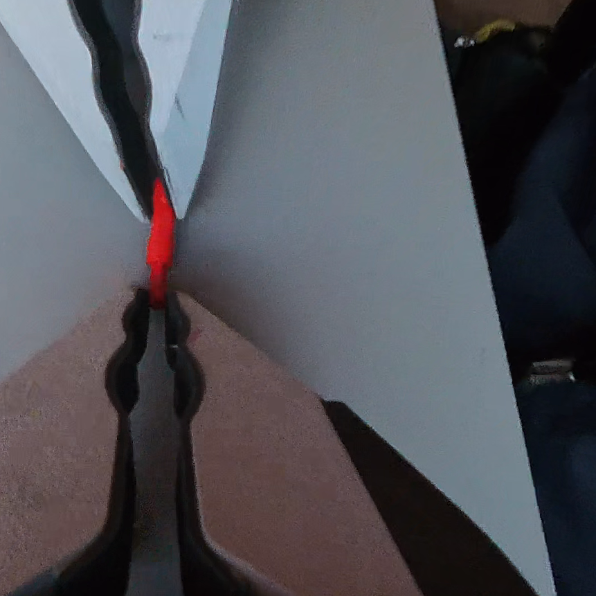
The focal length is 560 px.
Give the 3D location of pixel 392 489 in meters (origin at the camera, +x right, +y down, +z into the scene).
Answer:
(0.012, 0.027, 0.083)

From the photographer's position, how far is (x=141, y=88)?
6.80 inches

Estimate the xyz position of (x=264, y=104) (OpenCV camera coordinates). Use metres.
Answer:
(-0.014, -0.061, 0.186)

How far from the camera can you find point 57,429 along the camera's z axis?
81 millimetres

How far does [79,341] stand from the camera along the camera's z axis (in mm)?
102

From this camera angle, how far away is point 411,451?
165 mm

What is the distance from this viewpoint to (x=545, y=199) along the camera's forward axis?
0.24 meters

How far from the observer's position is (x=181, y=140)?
0.14m

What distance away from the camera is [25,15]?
0.418ft

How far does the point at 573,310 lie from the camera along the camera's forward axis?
0.22 m

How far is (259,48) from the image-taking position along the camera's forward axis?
19.3 centimetres
